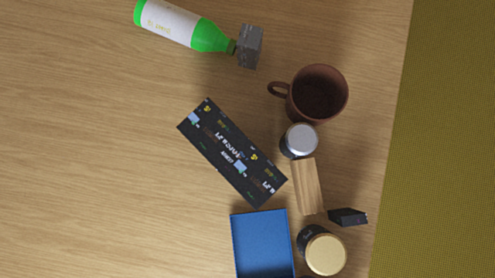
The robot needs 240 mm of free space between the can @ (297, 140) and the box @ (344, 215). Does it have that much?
no
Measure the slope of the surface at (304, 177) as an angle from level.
around 0 degrees
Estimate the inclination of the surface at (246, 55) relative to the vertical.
around 0 degrees
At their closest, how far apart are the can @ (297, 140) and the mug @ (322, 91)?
around 7 mm
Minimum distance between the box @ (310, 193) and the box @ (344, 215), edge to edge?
around 18 mm
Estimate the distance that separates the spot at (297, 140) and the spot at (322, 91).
around 177 mm
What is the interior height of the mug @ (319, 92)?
around 121 mm
